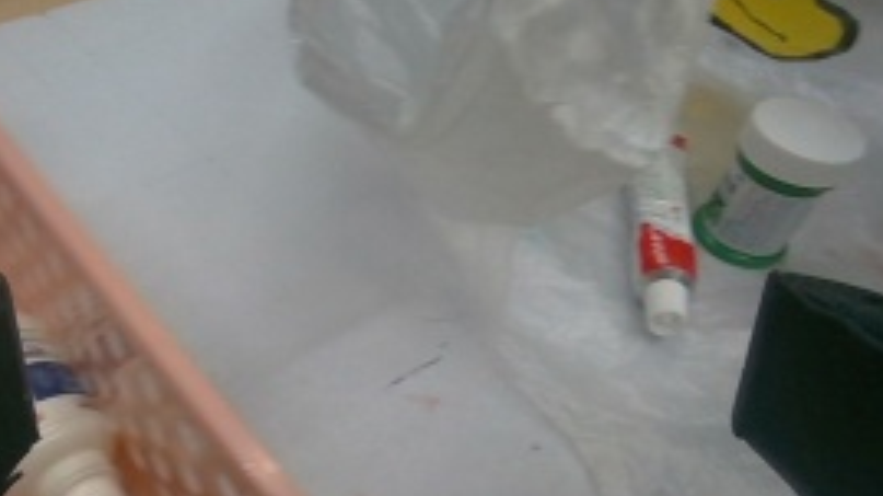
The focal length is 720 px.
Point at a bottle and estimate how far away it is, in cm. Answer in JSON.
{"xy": [70, 471], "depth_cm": 18.2}
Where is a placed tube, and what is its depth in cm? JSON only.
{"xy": [654, 195], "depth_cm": 29.2}
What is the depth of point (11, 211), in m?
0.185
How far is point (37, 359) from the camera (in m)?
0.198
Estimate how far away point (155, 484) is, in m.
0.186
